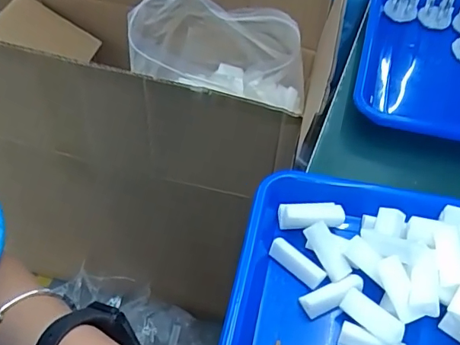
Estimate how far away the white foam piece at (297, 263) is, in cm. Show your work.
Edge pixels: (271, 243), (321, 283)
True span: about 4.9 cm
Apparent span = sqrt((321 - 271)^2 + (283 - 243)^2) = 64 px
Focal length: about 490 px
Distance = focal length * true span / apparent span = 490 * 4.9 / 64 = 37.5 cm
